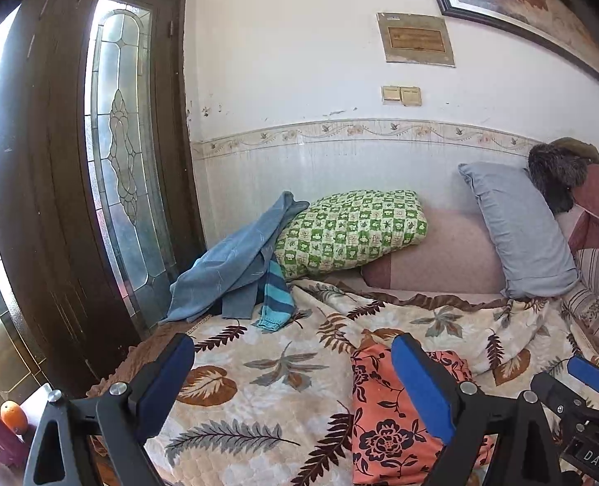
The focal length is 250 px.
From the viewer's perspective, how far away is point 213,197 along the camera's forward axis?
1323 mm

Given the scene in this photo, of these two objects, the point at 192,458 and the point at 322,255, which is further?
the point at 322,255

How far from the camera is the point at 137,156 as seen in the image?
0.875 m

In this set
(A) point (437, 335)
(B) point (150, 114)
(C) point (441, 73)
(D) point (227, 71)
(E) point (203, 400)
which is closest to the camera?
(E) point (203, 400)

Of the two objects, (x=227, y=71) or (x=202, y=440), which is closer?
(x=202, y=440)

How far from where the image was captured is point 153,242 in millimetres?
998

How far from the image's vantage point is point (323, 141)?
3.483 feet

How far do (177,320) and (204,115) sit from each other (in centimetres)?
106.7

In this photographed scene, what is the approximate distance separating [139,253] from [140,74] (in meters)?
0.832

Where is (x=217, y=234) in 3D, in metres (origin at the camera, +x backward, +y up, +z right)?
(-1.392, 0.050, -0.468)

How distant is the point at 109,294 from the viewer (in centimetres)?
74.4

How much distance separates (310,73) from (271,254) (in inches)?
33.78

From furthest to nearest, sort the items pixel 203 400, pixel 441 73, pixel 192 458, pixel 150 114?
pixel 150 114 → pixel 441 73 → pixel 203 400 → pixel 192 458

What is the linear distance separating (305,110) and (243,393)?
109.7 cm

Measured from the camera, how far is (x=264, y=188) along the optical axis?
1216mm

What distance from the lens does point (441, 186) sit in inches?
37.87

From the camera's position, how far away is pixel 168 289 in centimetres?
108.5

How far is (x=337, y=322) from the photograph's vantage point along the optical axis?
0.591 m

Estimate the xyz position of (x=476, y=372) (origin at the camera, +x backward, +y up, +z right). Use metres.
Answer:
(-0.392, -0.267, 0.386)

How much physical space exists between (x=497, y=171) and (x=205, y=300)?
115.2cm

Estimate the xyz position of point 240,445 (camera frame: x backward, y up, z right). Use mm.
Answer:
(-305, -327, -94)

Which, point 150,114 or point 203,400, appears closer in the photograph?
point 203,400

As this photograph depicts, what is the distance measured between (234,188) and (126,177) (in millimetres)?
567
